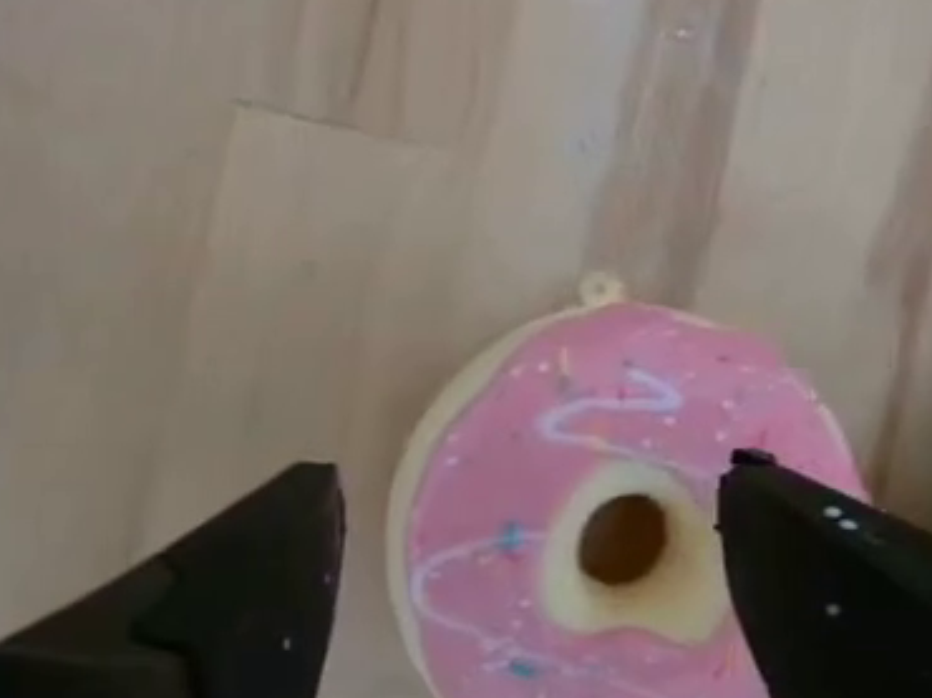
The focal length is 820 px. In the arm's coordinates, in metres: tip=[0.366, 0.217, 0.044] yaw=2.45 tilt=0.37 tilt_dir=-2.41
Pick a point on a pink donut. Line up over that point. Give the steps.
Pink donut: pixel (625, 550)
Going straight down, the gripper lands at: (520, 467)
Gap right in the image ≈ 0.019 m
Gap up in the image ≈ -0.015 m
Image right, in the arm's axes = (cos(yaw), sin(yaw)) = (cos(2.45), sin(2.45)) = (-0.770, 0.638)
Image up, in the arm's axes = (-sin(yaw), cos(yaw)) = (-0.638, -0.770)
Move = gap right · image right + gap up · image up = 0.019 · (-0.770, 0.638) + (-0.015) · (-0.638, -0.770) = (-0.005, 0.024) m
New position = tip + move = (0.366, 0.217) + (-0.005, 0.024) = (0.361, 0.241) m
Length of the move = √((-0.005)² + 0.024²) = 0.025 m
Already lined up (within 0.02 m)? 0.025 ≥ 0.02, so no
